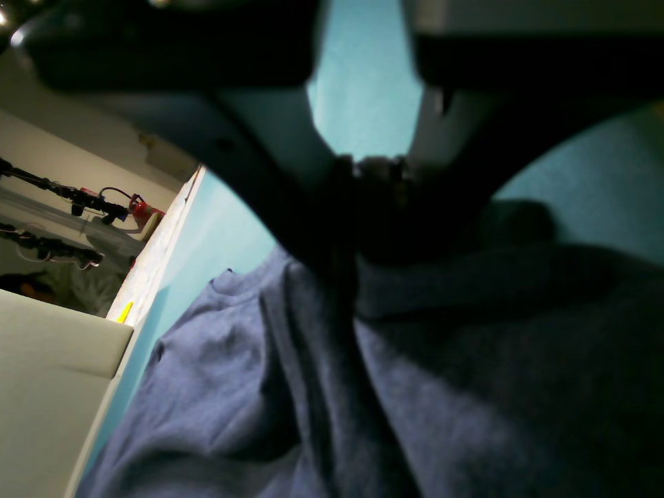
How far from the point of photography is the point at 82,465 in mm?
564

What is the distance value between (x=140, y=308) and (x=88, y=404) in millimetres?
213

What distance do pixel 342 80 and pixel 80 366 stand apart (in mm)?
621

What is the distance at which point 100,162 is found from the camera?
3.416 meters

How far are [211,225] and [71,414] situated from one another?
362 mm

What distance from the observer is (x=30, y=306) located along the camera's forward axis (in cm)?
64.2

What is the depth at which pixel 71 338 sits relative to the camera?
0.655 meters

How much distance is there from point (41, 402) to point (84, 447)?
0.092m

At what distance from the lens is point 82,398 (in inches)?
24.46

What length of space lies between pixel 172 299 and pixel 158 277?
0.908 feet

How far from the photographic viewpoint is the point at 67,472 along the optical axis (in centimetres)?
55.8

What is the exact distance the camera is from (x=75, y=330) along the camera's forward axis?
0.665 metres

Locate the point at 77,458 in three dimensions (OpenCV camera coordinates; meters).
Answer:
(-0.369, 0.304, 0.573)

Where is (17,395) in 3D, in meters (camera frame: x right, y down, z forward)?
(-0.451, 0.212, 0.572)

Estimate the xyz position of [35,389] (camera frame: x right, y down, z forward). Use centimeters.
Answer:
(-43.8, 20.9, 59.0)

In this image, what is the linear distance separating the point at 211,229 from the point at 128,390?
228 millimetres

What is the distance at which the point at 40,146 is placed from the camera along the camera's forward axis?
3.181 metres

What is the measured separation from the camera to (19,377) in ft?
1.919
